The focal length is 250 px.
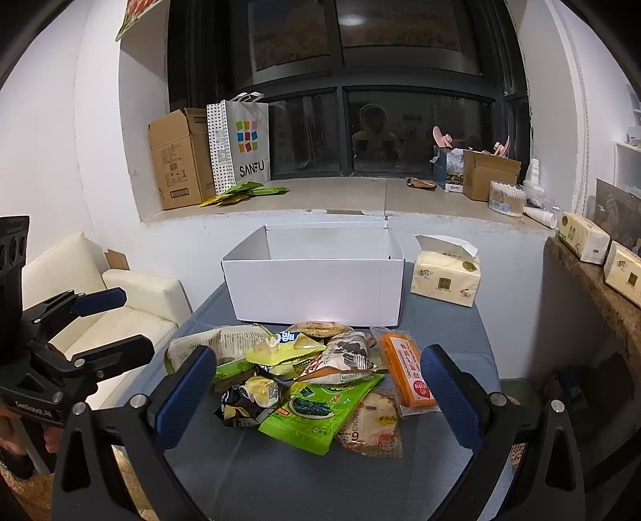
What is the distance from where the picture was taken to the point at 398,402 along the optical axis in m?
0.260

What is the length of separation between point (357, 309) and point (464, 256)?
9.23 inches

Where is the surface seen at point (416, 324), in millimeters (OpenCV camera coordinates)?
(176, 83, 402)

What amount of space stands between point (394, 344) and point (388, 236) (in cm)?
27.4

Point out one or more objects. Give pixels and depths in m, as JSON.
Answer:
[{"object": "orange packet", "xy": [408, 368], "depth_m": 0.289}, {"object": "yellow packet", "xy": [284, 352], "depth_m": 0.293}, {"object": "green seaweed packet", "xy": [316, 412], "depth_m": 0.228}, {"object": "paper bag", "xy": [240, 144], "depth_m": 0.875}, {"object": "white box", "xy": [316, 289], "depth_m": 0.381}, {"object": "blue table", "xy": [280, 481], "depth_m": 0.202}]

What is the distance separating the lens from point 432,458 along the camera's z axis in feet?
0.665

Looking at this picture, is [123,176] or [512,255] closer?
[512,255]

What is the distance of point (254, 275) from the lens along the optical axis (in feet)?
1.268

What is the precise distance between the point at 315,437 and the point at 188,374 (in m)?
0.159

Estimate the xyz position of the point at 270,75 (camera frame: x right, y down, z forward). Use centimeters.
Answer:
(-25.6, -113.0, 102.7)

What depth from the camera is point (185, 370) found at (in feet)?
0.278

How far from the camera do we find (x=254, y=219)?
0.658m

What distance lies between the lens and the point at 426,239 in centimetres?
42.7

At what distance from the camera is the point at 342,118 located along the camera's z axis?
912 millimetres

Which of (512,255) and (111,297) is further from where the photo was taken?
(512,255)

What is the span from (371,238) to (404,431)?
1.311 feet

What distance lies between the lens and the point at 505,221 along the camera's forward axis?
1.571 ft
